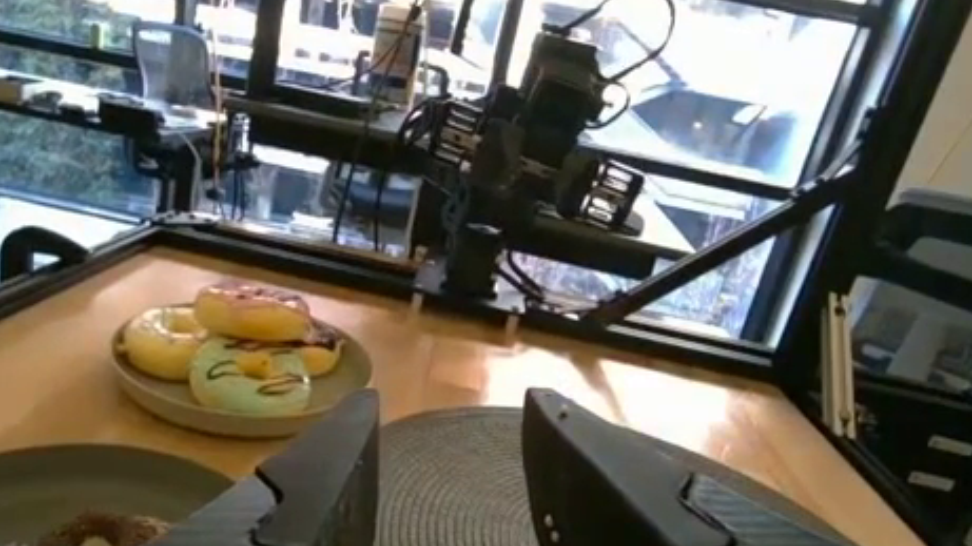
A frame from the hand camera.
For alignment with the donut located at <249, 313>, is a left correction of the hand required?
Yes.
Distance the end effector must still advance to draw level with the donut located at <249, 313>? Answer in centimeters. Roughly is fine.
35 centimeters along the approach axis.
